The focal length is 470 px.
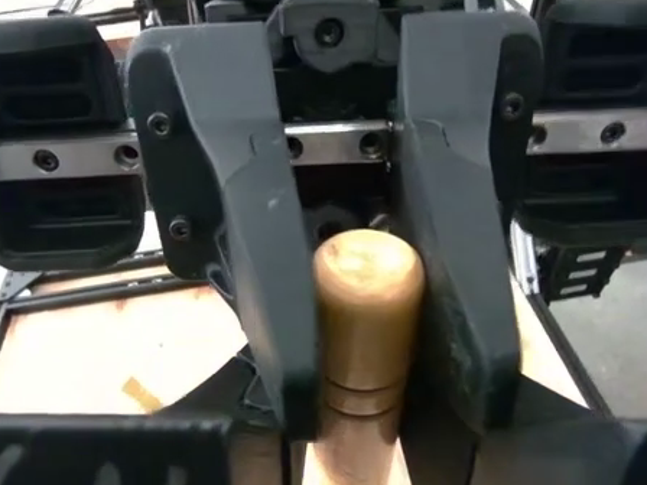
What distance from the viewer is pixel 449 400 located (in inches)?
2.56

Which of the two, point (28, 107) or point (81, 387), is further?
point (81, 387)

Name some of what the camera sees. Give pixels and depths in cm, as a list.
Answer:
- wooden tool handle (370, 306): 6.6 cm

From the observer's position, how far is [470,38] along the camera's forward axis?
0.091 m

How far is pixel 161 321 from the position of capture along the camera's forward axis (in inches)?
25.62

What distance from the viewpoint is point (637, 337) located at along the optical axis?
1542mm

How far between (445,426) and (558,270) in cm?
79.3

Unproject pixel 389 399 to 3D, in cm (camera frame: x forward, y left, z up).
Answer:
(7.8, -1.1, -2.6)

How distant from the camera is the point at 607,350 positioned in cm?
151.3

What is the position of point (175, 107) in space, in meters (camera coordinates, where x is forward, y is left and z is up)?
(0.089, 0.029, 0.026)

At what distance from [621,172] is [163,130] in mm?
116

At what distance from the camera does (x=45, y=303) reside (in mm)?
674

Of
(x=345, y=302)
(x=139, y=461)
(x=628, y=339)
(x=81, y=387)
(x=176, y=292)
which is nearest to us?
(x=139, y=461)

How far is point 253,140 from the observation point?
8.0cm

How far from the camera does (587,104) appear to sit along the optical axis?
0.381 feet

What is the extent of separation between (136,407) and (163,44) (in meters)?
0.569

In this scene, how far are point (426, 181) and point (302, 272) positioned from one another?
0.090ft

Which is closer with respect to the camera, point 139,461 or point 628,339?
point 139,461
